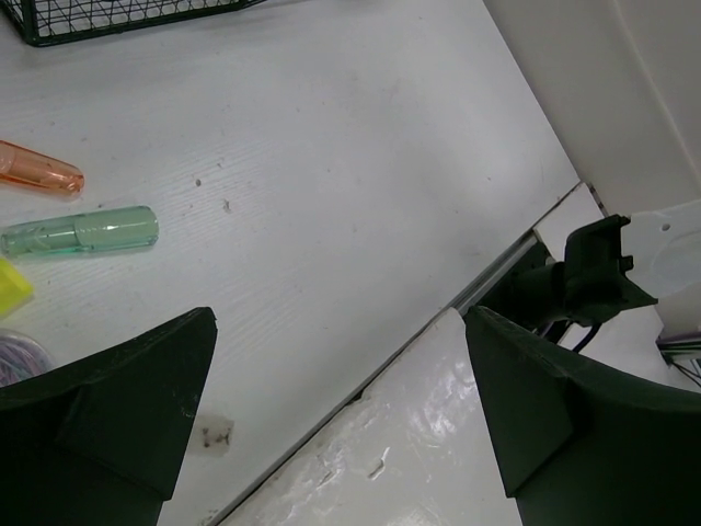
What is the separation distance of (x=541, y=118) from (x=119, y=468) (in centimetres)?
71.4

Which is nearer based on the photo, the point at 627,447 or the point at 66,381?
the point at 627,447

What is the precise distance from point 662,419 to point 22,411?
0.093 meters

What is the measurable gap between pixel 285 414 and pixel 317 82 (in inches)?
12.22

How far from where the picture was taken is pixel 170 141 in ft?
1.062

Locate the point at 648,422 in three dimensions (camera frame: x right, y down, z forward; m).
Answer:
(0.040, 0.021, 0.058)

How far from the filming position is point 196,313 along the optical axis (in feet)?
0.454

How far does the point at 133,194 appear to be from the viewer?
11.78 inches

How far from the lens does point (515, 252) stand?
1.737ft

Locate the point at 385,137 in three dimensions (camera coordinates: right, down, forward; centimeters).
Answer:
(3.3, -14.0, 45.4)

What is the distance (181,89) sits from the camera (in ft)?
1.114

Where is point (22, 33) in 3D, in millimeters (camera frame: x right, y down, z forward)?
(-222, -158, 286)

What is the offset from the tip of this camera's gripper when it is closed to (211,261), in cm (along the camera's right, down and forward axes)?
(-9.9, -2.2, 16.8)

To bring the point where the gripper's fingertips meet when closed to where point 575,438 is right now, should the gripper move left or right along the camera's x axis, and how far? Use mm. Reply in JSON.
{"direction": "right", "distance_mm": 46}

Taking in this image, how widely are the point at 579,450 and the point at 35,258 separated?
0.977 feet

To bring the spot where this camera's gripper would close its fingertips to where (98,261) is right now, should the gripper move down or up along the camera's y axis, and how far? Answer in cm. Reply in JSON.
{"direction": "up", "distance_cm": 2.1}

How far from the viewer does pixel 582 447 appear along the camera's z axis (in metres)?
0.075

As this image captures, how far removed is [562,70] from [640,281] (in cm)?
41.5

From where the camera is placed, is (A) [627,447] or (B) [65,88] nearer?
(A) [627,447]

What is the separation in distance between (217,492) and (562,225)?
0.542 meters

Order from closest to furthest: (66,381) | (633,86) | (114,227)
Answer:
(66,381), (114,227), (633,86)

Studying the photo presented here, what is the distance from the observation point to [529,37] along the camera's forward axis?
64.1cm

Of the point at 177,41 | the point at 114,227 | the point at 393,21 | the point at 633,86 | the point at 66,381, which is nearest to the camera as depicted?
the point at 66,381

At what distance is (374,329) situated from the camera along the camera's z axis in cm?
38.2

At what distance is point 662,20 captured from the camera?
53.5 cm

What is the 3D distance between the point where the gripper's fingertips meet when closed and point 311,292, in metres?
0.209

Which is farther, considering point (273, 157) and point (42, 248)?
point (273, 157)
